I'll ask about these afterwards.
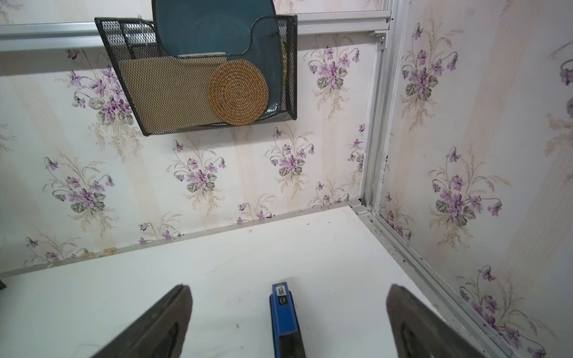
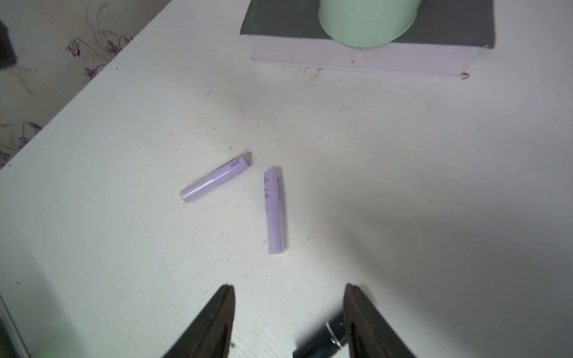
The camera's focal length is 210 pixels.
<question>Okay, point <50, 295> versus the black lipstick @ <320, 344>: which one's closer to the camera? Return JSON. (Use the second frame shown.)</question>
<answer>{"value": "black lipstick @ <320, 344>"}</answer>
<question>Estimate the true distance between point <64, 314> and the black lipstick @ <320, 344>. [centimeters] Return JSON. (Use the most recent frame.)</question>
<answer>{"value_cm": 27.9}</answer>
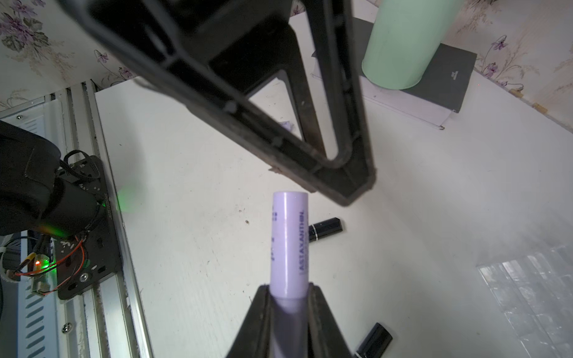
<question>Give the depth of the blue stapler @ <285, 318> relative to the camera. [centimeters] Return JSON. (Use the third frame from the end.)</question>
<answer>{"value_cm": 27.2}</answer>
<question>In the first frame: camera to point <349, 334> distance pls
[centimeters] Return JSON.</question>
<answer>{"value_cm": 29.5}</answer>
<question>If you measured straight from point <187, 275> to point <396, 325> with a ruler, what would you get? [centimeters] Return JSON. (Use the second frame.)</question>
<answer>{"value_cm": 20.8}</answer>
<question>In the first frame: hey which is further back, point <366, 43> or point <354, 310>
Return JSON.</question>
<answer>{"value": "point <366, 43>"}</answer>
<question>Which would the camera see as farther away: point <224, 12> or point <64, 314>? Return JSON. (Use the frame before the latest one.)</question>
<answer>{"value": "point <224, 12>"}</answer>
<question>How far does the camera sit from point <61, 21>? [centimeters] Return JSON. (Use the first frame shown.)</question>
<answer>{"value_cm": 32.4}</answer>
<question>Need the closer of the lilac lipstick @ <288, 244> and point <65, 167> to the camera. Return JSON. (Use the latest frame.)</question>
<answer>{"value": "lilac lipstick @ <288, 244>"}</answer>
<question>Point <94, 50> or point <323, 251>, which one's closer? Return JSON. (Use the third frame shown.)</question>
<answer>{"value": "point <323, 251>"}</answer>
